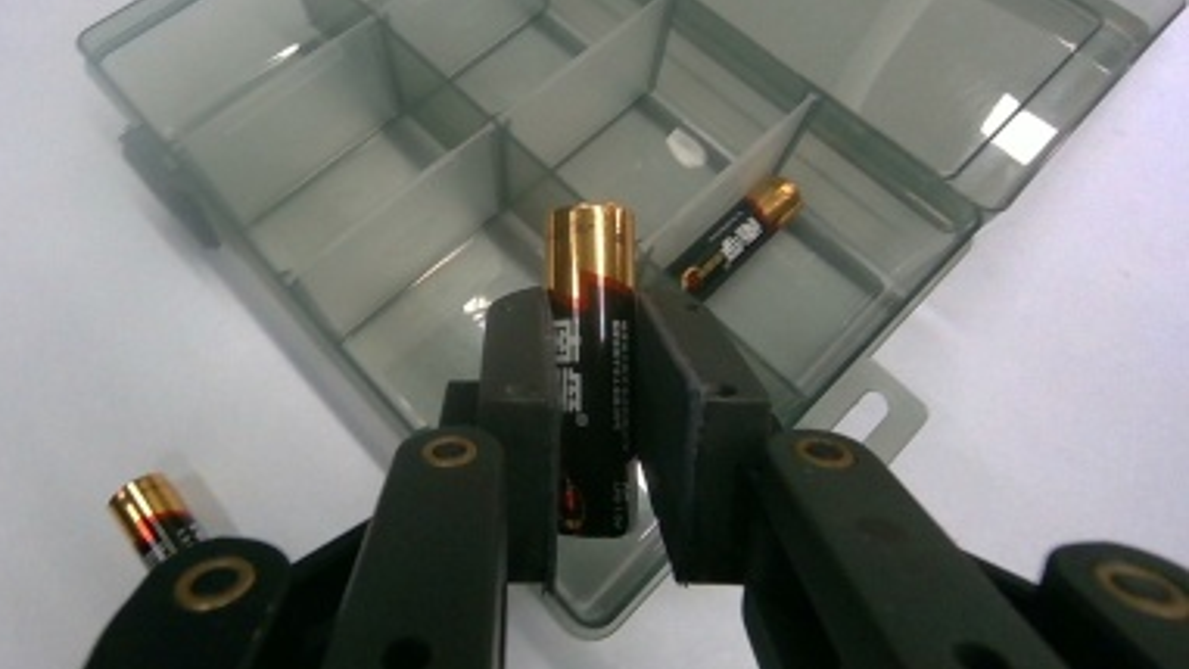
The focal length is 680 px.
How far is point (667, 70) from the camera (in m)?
0.209
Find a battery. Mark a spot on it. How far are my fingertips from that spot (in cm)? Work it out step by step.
Where the fingertips would meet: at (581, 356), depth ≈ 11.2 cm
Battery: at (589, 228), depth ≈ 10.3 cm
Ahead = object depth - fingertip depth = 10.3 - 11.2 = -0.9 cm
Right of the fingertips ≈ 0.1 cm
Down from the fingertips ≈ -2.0 cm
Straight-line distance = √(ahead² + right² + down²) = √((-0.9)² + 0.1² + (-2.0)²) = 2.2 cm
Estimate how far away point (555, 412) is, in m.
0.077
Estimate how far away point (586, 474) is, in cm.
9.6
